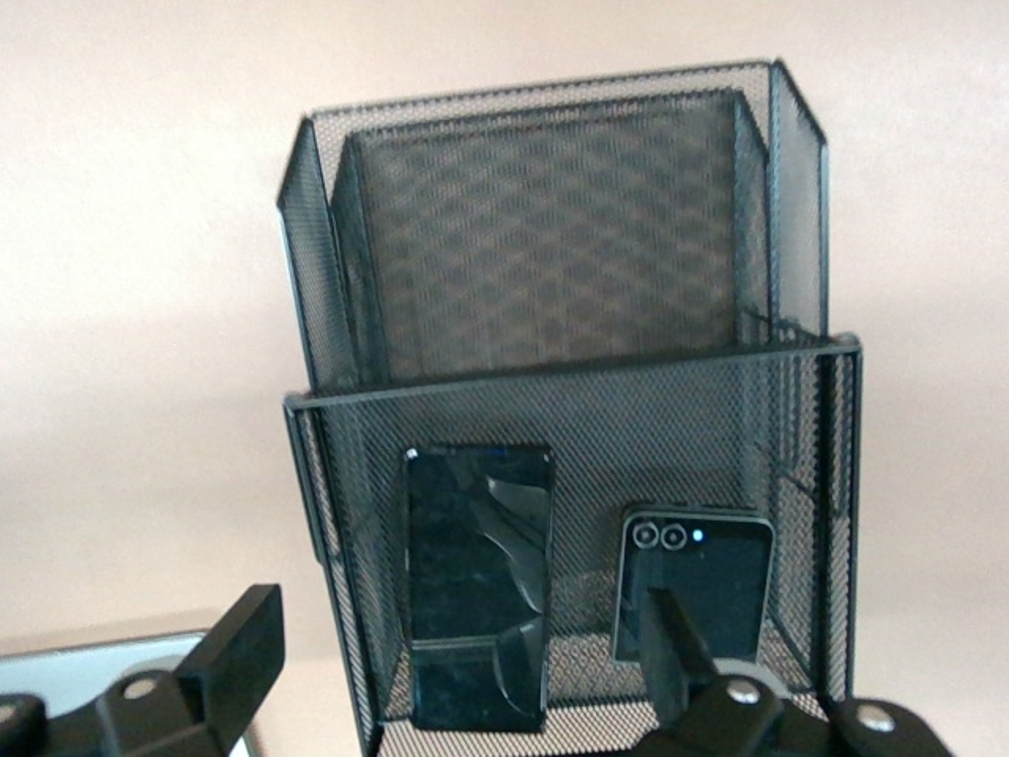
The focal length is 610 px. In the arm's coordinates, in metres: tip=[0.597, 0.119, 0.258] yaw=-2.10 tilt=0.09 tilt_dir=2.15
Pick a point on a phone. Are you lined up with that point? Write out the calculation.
Phone: pixel (481, 500)
Going straight down, the gripper lands at: (493, 453)
Error right in the image: about -0.006 m
Error up in the image: about -0.023 m
Image right, in the arm's axes = (cos(yaw), sin(yaw)) = (cos(-2.10), sin(-2.10)) = (-0.505, -0.863)
Image up, in the arm's axes = (-sin(yaw), cos(yaw)) = (0.863, -0.505)
Move = error right * image right + error up * image up = -0.006 * (-0.505, -0.863) + (-0.023) * (0.863, -0.505) = (-0.017, 0.017) m
Target = tip + move = (0.597, 0.119) + (-0.017, 0.017) = (0.580, 0.136) m
Length of the move = sqrt((-0.017)^2 + 0.017^2) = 0.024 m
Lined up (within 0.02 m)? 0.024 >= 0.02, so no
